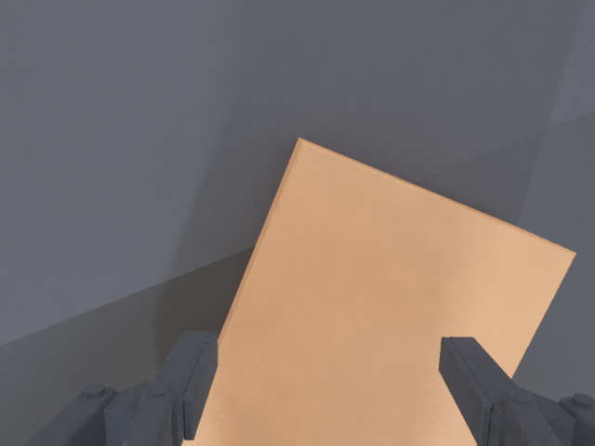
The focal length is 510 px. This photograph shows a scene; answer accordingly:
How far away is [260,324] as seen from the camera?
183 millimetres

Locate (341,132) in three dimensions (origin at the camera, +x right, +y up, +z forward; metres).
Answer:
(0.019, 0.039, 0.218)

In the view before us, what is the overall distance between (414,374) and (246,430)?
6.6cm

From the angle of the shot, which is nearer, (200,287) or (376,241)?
(376,241)

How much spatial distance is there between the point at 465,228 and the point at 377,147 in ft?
0.195

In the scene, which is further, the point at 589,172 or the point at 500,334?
the point at 589,172

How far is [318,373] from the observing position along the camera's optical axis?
187 millimetres

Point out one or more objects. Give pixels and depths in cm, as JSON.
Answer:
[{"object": "box", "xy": [368, 310], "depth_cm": 18.3}]

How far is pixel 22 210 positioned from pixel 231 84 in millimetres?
106

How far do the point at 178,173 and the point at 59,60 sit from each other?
0.216 ft

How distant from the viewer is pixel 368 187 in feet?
0.571

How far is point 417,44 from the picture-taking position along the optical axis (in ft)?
0.695

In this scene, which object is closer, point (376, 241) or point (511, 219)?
point (376, 241)

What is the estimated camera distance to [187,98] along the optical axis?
0.702 ft

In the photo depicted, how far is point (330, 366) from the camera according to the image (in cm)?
18.6

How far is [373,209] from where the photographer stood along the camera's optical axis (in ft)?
0.576

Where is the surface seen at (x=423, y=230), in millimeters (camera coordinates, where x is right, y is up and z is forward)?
(44, -3, 177)

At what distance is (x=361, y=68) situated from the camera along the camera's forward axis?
0.213m
